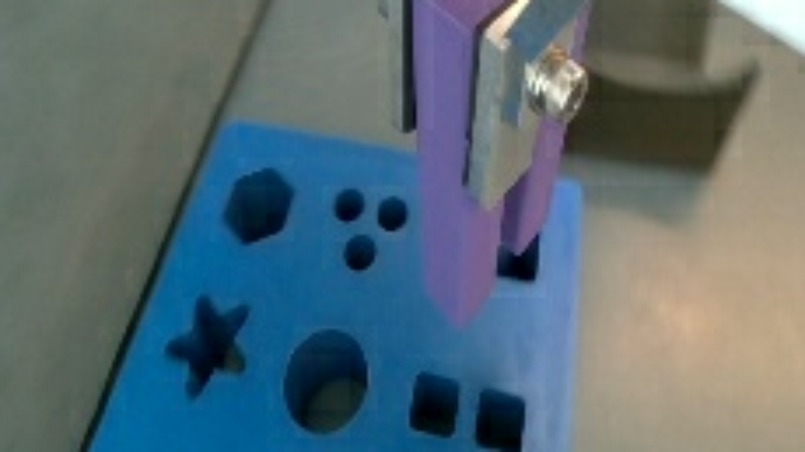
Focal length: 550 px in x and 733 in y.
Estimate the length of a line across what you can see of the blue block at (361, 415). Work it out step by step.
Real size ≈ 23.2 cm
Opposite edges: (108, 400), (570, 428)
Size in the image = √((570 − 108)² + (428 − 400)²) = 463 px
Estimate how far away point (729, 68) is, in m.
0.424
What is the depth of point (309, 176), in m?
0.335
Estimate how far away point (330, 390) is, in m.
0.326
